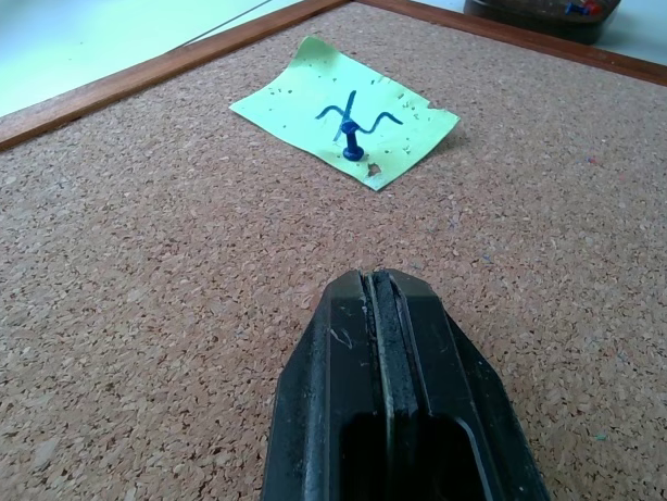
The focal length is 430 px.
Prompt: How far from the camera would you say the small light-green square paper note at pixel (343, 111) is? Roughly is fine.
Response: 7 inches

Prompt: How far from the camera would you say the dark blue pushpin at pixel (354, 151) is? Roughly is fine.
Response: 6 inches

Prompt: How far from the camera would you say the surface at (55, 139) is? Roughly is fine.
Response: 6 inches

Prompt: How far from the camera would you say the surface at (23, 226) is? Roughly is fine.
Response: 5 inches

Prompt: How far from the camera would you say the surface at (166, 335) is? Roughly is fine.
Response: 4 inches

Prompt: How far from the camera would you say the surface at (566, 392) is? Roughly is fine.
Response: 4 inches

Prompt: camera to the surface at (286, 14) distance pls
Roughly is fine.
Response: 10 inches

Prompt: Where along the depth axis is the surface at (591, 351), counting from the camera? Roughly is fine.
Response: 4 inches

